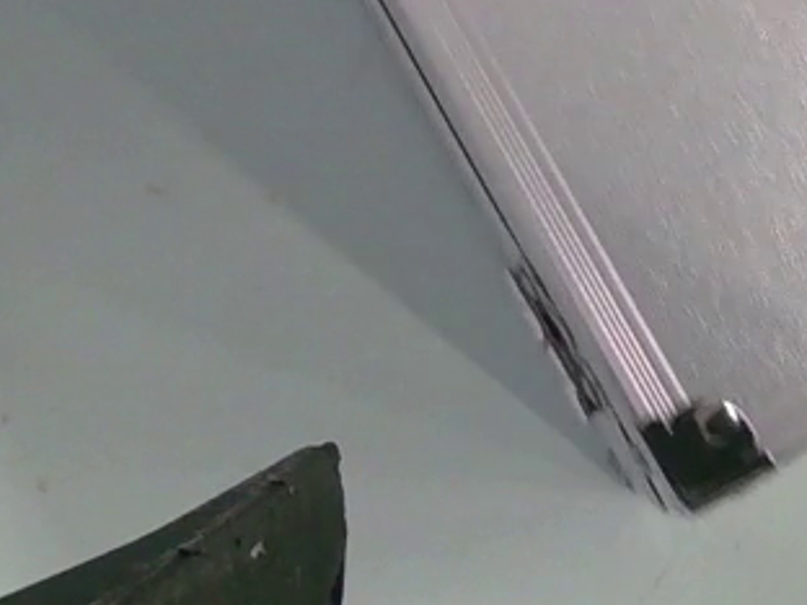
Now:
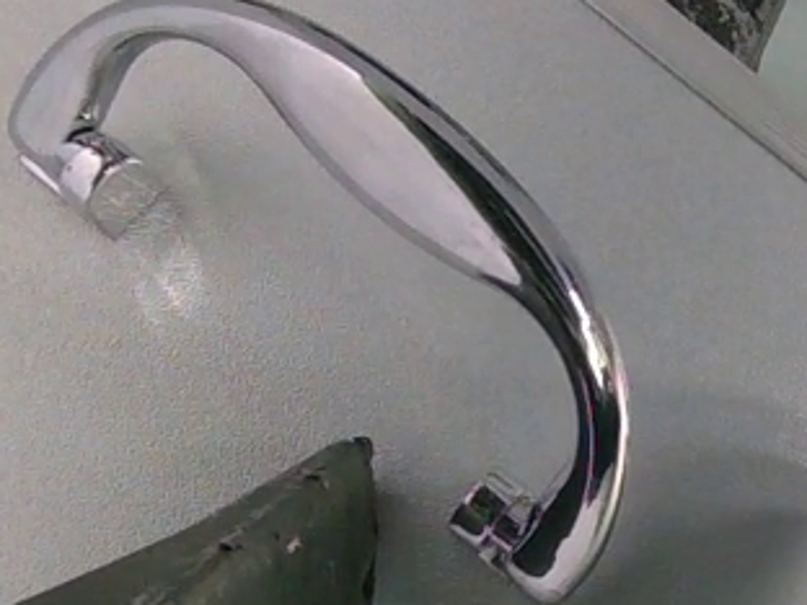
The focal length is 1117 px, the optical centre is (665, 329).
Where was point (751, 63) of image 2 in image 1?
moved
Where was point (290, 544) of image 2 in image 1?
on the gripper
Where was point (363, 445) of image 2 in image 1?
on the gripper
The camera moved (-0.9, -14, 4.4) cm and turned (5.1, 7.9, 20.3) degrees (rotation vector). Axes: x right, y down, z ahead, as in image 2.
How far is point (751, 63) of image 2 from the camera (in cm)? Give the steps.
In image 1: it moved, so can't triangulate
Depth by eye ≈ 19.4 cm
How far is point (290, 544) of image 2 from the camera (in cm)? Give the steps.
In image 1: it moves with the camera, so can't triangulate
Depth by eye ≈ 11.6 cm
